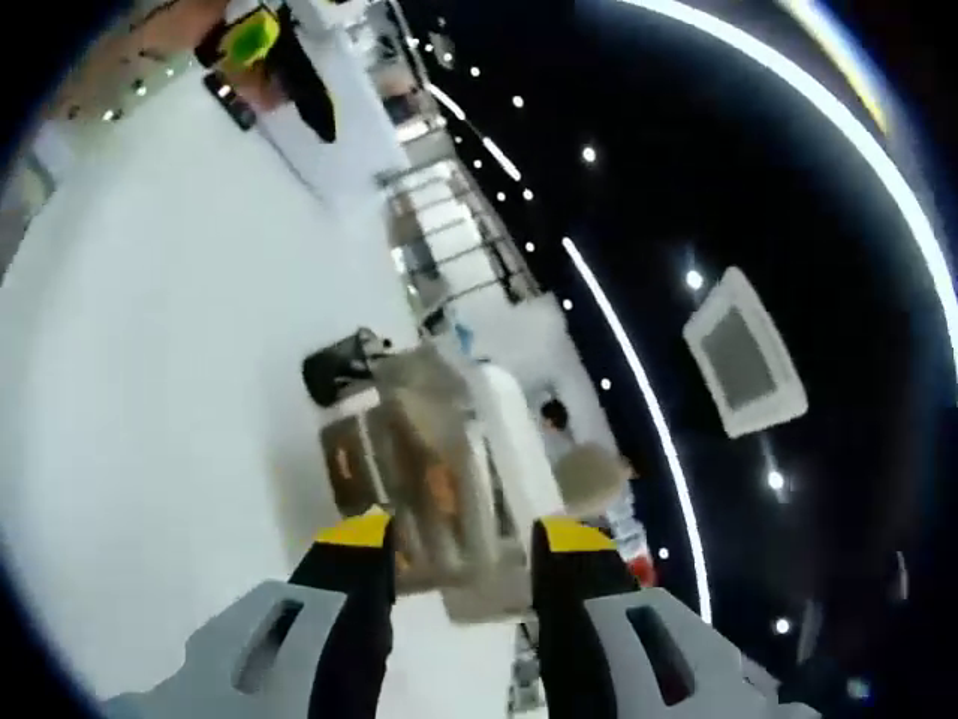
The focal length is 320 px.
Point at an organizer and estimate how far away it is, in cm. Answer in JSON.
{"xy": [427, 487], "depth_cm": 21.3}
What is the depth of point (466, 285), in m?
5.173
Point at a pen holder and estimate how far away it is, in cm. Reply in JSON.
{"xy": [343, 364], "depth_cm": 38.3}
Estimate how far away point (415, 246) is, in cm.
509.3
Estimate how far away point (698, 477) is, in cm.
281.4
